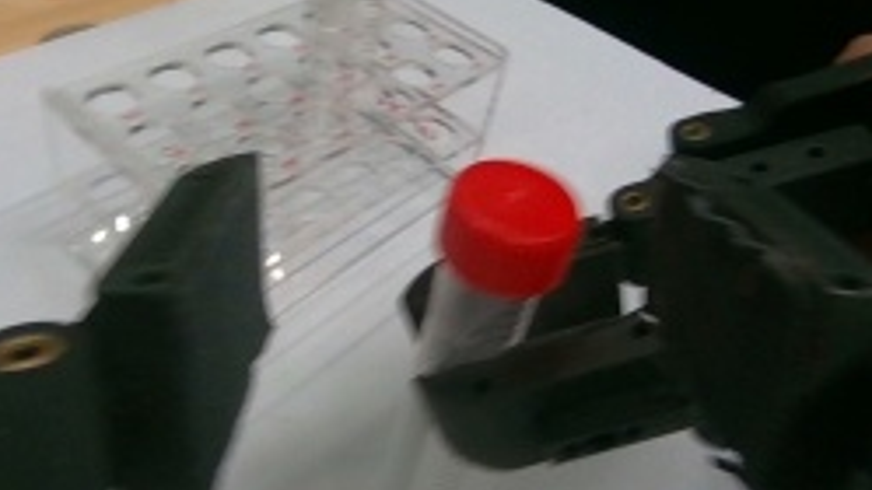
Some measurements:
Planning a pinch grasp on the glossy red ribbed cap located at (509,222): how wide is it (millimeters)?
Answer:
roughly 20 millimeters
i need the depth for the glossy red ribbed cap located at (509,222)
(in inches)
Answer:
roughly 4.3 inches
